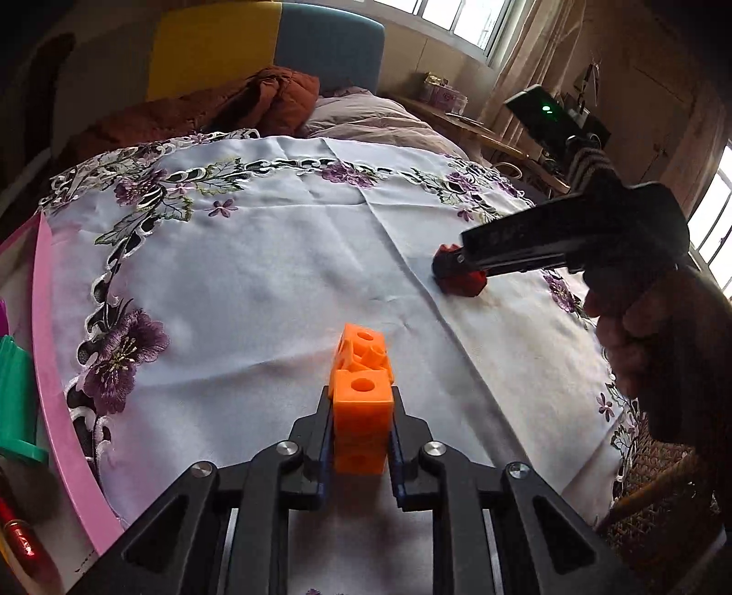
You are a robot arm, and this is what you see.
How wide is the orange block located at <362, 395> where the fingers would close on it? Roughly is fine.
about 2 centimetres
